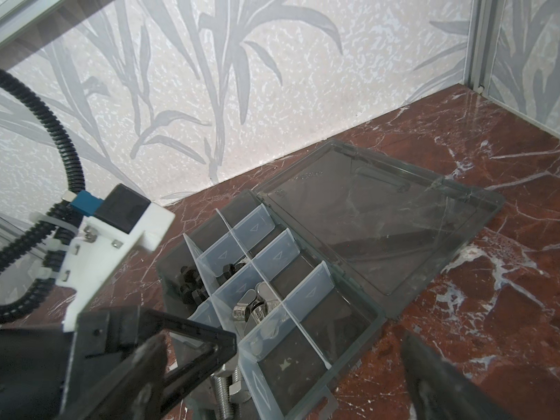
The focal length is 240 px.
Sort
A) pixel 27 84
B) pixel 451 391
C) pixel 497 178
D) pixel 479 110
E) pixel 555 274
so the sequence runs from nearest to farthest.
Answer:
pixel 451 391 → pixel 555 274 → pixel 497 178 → pixel 479 110 → pixel 27 84

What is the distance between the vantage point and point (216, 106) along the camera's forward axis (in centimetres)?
50.8

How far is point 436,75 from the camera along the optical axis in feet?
1.60

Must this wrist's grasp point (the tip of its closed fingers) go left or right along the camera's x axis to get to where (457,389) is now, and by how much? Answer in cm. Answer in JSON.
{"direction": "right", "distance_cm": 5.0}

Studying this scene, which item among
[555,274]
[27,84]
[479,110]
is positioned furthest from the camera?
[27,84]

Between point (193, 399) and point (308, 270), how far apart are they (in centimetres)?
18.4

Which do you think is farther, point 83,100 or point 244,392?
point 83,100

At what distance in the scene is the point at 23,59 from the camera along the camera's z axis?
17.18 inches

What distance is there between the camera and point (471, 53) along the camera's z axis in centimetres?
44.9

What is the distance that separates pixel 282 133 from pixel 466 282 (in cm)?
43.2

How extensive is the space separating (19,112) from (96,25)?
259mm

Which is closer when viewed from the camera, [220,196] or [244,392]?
[244,392]

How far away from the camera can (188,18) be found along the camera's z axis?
0.41m

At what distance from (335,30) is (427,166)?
285mm

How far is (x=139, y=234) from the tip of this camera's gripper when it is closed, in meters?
0.13

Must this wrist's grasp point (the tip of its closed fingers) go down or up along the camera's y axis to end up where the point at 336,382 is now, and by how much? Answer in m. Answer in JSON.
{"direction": "down", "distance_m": 0.099}

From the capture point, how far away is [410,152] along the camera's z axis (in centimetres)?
39.8

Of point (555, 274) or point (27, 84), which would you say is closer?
point (555, 274)

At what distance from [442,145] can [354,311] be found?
29.3 centimetres

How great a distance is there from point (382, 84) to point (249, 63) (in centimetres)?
27.8

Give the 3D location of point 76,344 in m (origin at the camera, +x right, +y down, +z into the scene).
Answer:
(-0.097, 0.060, 0.113)

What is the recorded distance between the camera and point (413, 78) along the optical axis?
49.2cm

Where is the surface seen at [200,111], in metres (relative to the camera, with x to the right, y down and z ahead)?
(-0.171, -0.198, 0.514)

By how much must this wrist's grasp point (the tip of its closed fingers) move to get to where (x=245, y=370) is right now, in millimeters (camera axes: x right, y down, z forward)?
(-32, 92, 130)

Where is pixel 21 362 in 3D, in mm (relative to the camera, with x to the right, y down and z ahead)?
(-127, 70, 116)

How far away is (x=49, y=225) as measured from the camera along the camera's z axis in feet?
0.51

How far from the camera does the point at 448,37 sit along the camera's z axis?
448 mm
